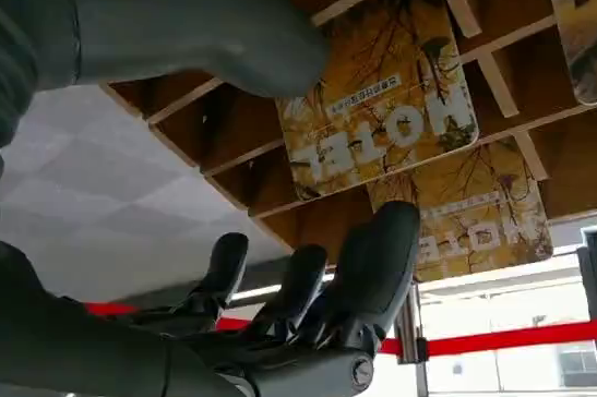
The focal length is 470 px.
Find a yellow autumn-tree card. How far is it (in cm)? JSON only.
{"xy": [384, 116], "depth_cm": 10.5}
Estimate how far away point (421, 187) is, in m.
0.14
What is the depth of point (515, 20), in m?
0.09
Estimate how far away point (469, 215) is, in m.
0.13
